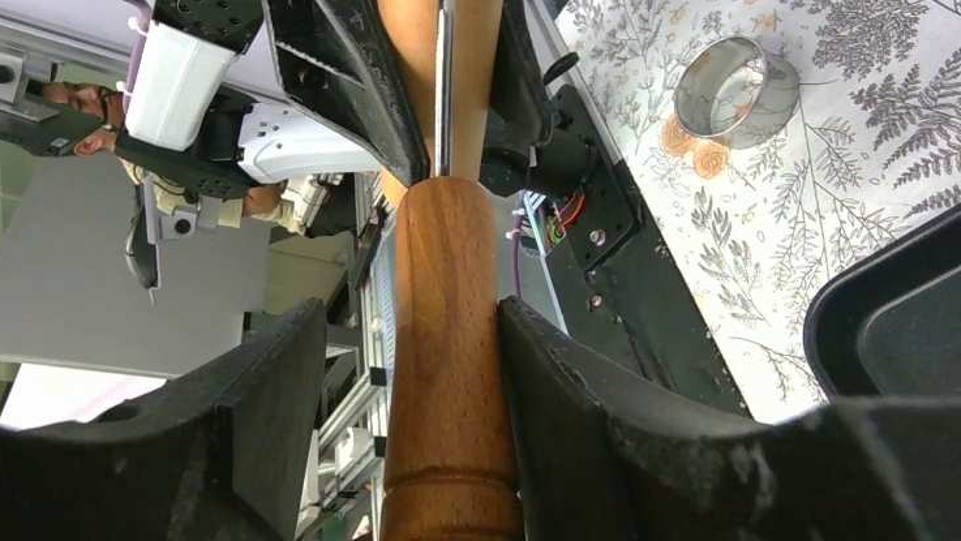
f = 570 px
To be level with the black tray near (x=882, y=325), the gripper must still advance 6.8 cm.
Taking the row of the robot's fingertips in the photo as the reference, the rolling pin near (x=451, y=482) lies below it.
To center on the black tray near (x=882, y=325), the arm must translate right.
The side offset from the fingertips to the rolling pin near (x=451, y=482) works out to 0.8 cm to the right.
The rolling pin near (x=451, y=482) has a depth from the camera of 10.4 cm.
